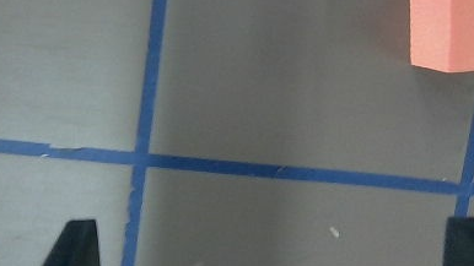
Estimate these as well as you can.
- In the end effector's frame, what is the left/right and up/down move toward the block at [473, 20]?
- 132 mm right, then 42 mm up
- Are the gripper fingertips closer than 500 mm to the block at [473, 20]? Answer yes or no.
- yes
